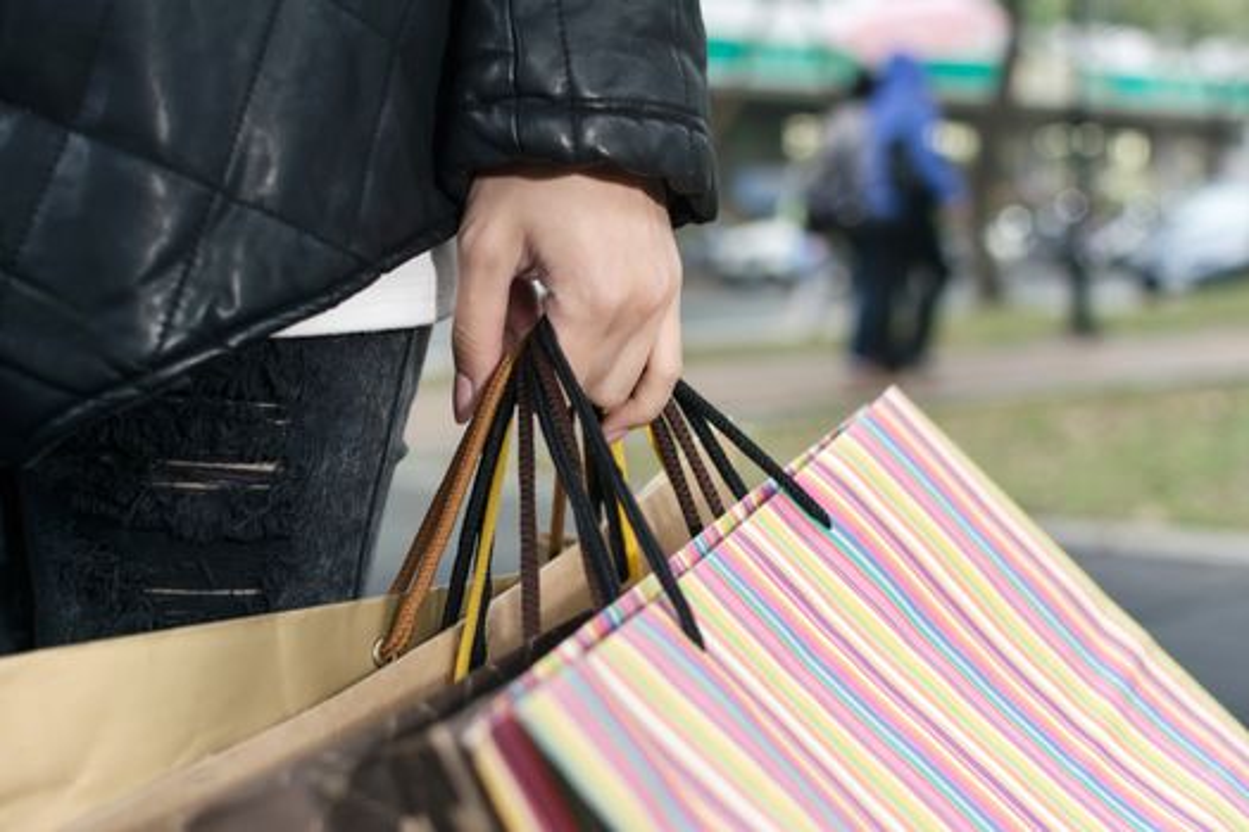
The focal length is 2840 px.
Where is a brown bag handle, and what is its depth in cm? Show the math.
Pixel: (441, 519)
Edges: (379, 666), (510, 353)
Span in the image = sqrt((510 - 379)^2 + (666 - 353)^2) = 339 px
Physical span: about 18.6 cm
Depth = focal length * physical span / span in the image = 2840 * 18.6 / 339 = 155.8 cm
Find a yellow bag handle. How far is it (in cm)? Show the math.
Pixel: (481, 566)
Edges: (457, 681), (510, 421)
Span in the image = sqrt((510 - 457)^2 + (681 - 421)^2) = 265 px
Physical span: about 13.9 cm
Depth = focal length * physical span / span in the image = 2840 * 13.9 / 265 = 149.0 cm
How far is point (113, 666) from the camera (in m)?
1.42
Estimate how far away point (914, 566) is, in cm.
162.9
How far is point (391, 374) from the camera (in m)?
1.66
